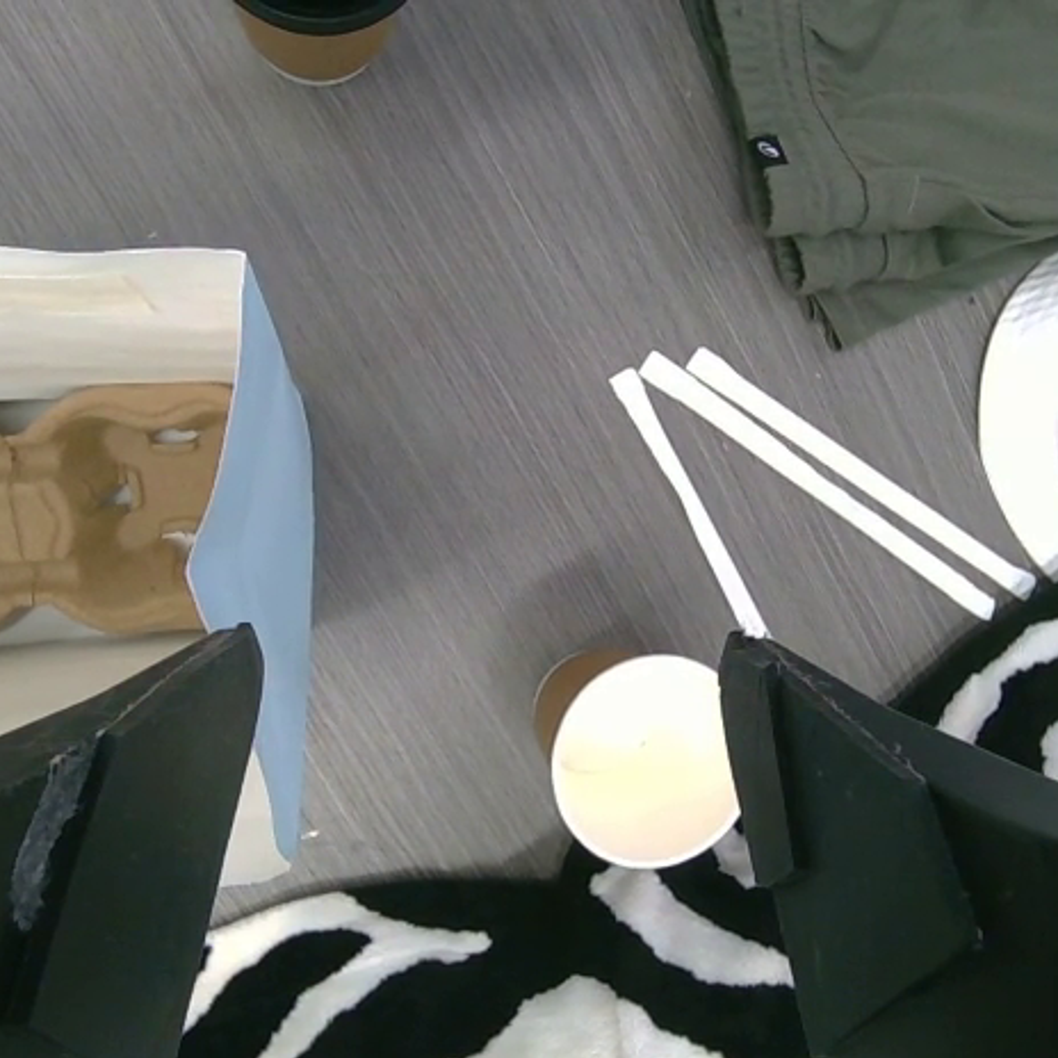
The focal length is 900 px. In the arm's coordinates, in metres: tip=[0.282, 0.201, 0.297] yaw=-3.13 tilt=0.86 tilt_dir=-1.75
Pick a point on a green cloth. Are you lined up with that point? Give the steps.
Green cloth: at (954, 137)
Where the gripper would land, going straight down: (372, 565)
Error right in the picture ≈ 0.268 m
Error up in the picture ≈ 0.206 m
Picture right, in the arm's axes = (cos(yaw), sin(yaw)) = (cos(-3.13), sin(-3.13)) = (-1.000, -0.012)
Picture up, in the arm's axes = (-sin(yaw), cos(yaw)) = (0.012, -1.000)
Move = error right · picture right + error up · picture up = 0.268 · (-1.000, -0.012) + 0.206 · (0.012, -1.000) = (-0.266, -0.209) m
Goal = tip + move = (0.282, 0.201) + (-0.266, -0.209) = (0.016, -0.008) m
Distance to move = √((-0.266)² + (-0.209)²) = 0.338 m
Lined up (within 0.02 m)? 0.338 ≥ 0.02, so no
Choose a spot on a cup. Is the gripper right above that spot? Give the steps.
Cup: at (320, 44)
Where the gripper would land, going straight down: (372, 565)
Error right in the picture ≈ -0.027 m
Error up in the picture ≈ 0.207 m
Picture right, in the arm's axes = (cos(yaw), sin(yaw)) = (cos(-3.13), sin(-3.13)) = (-1.000, -0.012)
Picture up, in the arm's axes = (-sin(yaw), cos(yaw)) = (0.012, -1.000)
Move = error right · picture right + error up · picture up = -0.027 · (-1.000, -0.012) + 0.207 · (0.012, -1.000) = (0.029, -0.207) m
Goal = tip + move = (0.282, 0.201) + (0.029, -0.207) = (0.311, -0.006) m
Distance to move = √(0.029² + (-0.207)²) = 0.209 m
Lined up (within 0.02 m)? 0.209 ≥ 0.02, so no
